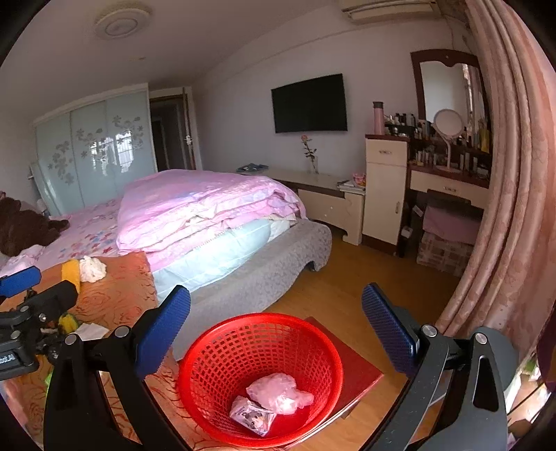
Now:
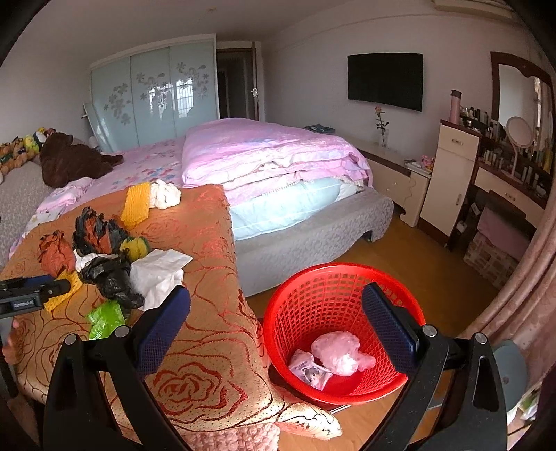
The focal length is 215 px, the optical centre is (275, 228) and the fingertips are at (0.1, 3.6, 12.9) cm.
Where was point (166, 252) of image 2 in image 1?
[89, 326]
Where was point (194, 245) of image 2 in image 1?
[114, 316]
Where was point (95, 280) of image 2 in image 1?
[42, 351]
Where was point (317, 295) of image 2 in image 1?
[235, 346]
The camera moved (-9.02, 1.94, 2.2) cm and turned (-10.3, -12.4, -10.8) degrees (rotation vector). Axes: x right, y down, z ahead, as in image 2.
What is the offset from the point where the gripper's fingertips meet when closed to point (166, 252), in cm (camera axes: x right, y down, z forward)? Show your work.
In image 1: (89, 326)
Lens distortion: too large to triangulate
Depth by eye ≈ 22.0 cm
Right of the camera ≈ -12.3 cm
Down from the camera ≈ 2.7 cm
From the fingertips = (right, down, depth) − fingertips = (-12.3, 2.7, 22.0) − (0.1, 3.6, 12.9) = (-12.4, -0.9, 9.1) cm
Between the fingers? no
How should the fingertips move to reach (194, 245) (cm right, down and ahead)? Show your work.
In image 1: (114, 316)
Lens distortion: too large to triangulate
Depth by eye ≈ 27.5 cm
Right of the camera ≈ -11.0 cm
Down from the camera ≈ 2.4 cm
From the fingertips = (right, down, depth) − fingertips = (-11.0, 2.4, 27.5) − (0.1, 3.6, 12.9) = (-11.1, -1.2, 14.6) cm
Between the fingers? no
